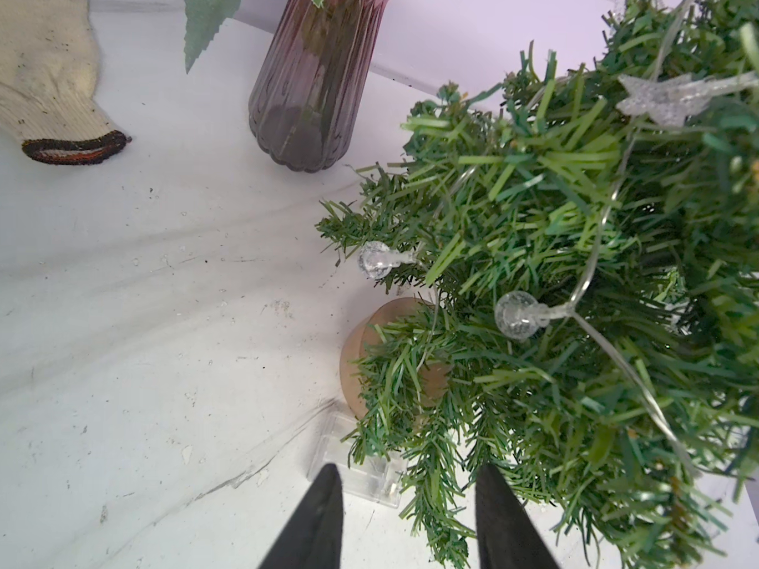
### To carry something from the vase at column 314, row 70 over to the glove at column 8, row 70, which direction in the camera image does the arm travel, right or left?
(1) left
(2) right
(1) left

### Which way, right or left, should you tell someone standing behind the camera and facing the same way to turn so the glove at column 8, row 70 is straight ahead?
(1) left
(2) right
(1) left

